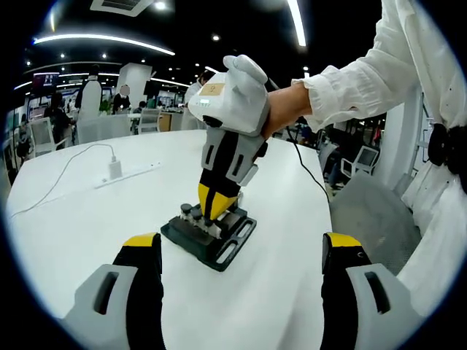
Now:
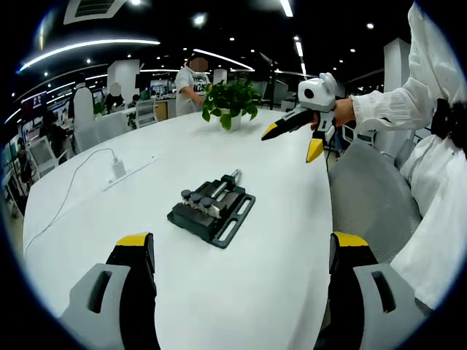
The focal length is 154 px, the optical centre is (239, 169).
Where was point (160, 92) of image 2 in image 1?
[166, 104]
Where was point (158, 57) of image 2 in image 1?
[170, 69]
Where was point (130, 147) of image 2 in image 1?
[130, 151]
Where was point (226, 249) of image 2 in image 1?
[224, 272]
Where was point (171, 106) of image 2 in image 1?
[174, 120]
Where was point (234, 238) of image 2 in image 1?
[233, 262]
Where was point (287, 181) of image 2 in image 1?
[288, 209]
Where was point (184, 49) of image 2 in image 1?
[197, 65]
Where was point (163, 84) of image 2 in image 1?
[170, 97]
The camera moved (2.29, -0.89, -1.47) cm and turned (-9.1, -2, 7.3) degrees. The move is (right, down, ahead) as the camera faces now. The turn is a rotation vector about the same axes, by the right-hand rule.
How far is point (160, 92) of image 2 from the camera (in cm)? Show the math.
Match in image 1: (166, 104)
Lens distortion: too large to triangulate
Estimated depth ~ 504.6 cm
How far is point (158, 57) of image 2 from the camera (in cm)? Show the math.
Match in image 1: (170, 69)
Lens distortion: too large to triangulate
Estimated depth ~ 403.4 cm
